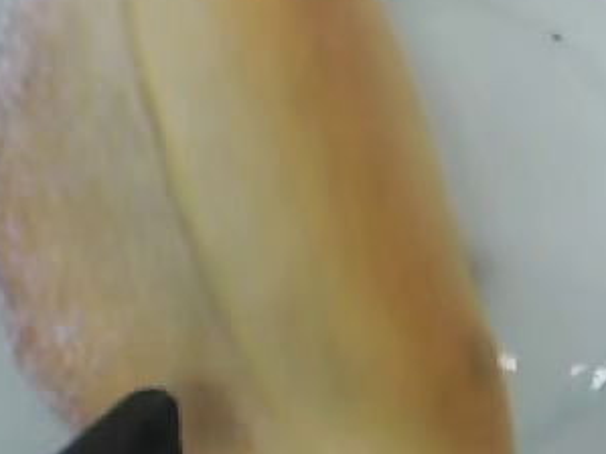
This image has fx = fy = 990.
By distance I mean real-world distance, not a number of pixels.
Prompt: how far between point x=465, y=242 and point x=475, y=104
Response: around 3 centimeters

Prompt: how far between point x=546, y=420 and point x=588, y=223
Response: around 4 centimeters

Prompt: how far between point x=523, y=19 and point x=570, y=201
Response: around 4 centimeters

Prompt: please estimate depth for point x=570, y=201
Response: around 19 centimeters

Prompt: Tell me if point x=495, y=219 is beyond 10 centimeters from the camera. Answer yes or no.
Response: yes

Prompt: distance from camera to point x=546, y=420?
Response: around 19 centimeters

